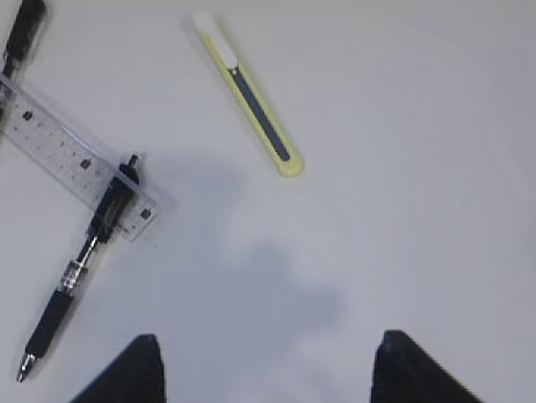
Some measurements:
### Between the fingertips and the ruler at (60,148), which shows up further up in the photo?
In the photo, the ruler at (60,148) appears further up.

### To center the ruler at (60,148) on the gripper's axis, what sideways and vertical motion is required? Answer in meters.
Move 0.121 m left and 0.026 m down.

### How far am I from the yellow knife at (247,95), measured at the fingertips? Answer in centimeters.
27.0 cm.

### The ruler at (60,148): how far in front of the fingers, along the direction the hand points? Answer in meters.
0.245 m forward.

